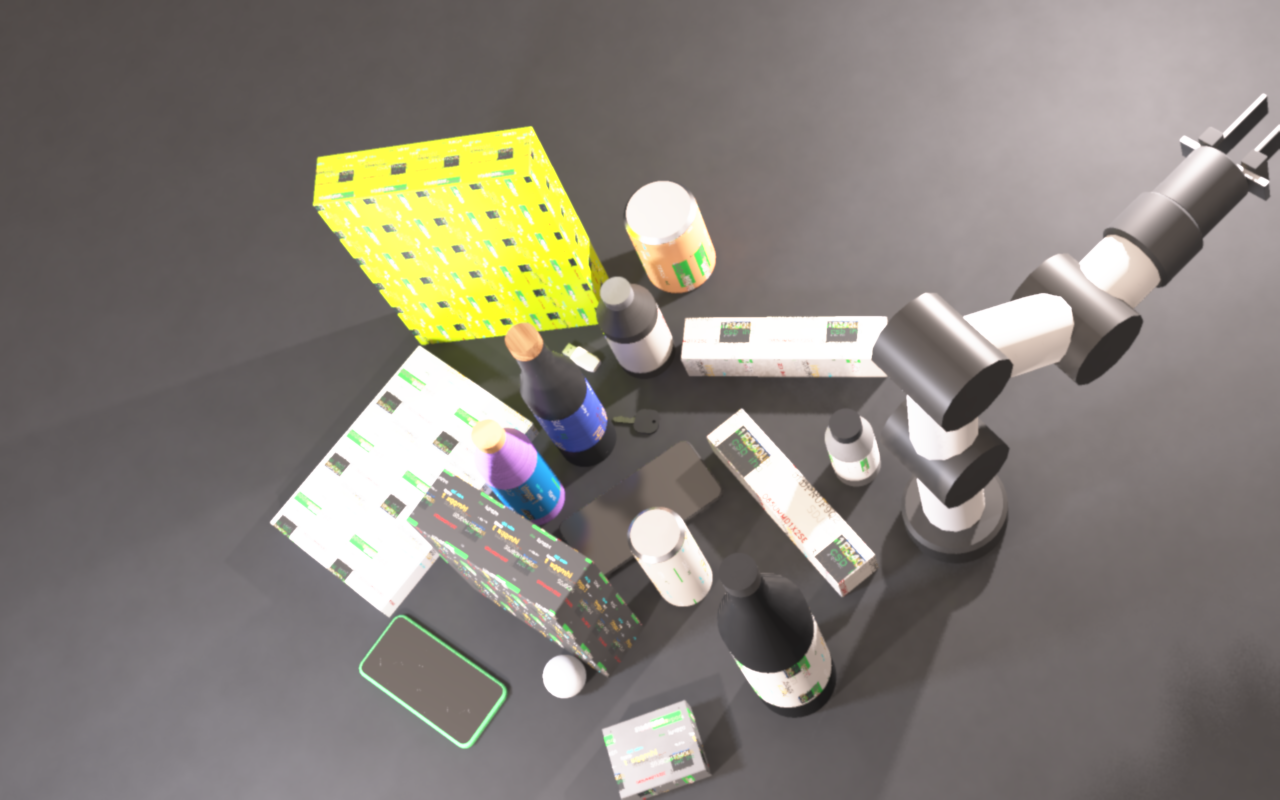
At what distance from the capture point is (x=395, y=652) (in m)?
1.60

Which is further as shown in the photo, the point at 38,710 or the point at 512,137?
the point at 38,710

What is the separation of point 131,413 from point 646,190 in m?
0.63

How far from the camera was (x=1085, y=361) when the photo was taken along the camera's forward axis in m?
1.29

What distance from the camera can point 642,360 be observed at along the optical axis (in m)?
1.64

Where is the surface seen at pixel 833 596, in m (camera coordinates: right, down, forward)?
(0.181, 0.184, 1.532)

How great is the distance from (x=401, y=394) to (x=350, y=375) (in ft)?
0.28

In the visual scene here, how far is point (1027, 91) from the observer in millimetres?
1713

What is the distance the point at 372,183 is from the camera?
4.906 ft

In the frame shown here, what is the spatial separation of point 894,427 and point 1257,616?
0.37 meters

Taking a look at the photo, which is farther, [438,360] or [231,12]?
[231,12]

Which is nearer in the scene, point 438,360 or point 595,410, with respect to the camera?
point 595,410

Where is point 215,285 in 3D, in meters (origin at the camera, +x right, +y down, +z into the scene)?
(-0.480, -0.129, 1.852)

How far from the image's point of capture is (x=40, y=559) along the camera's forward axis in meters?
1.75

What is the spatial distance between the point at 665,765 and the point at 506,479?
0.30 meters

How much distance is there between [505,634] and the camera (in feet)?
5.22

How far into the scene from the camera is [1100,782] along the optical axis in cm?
140.8
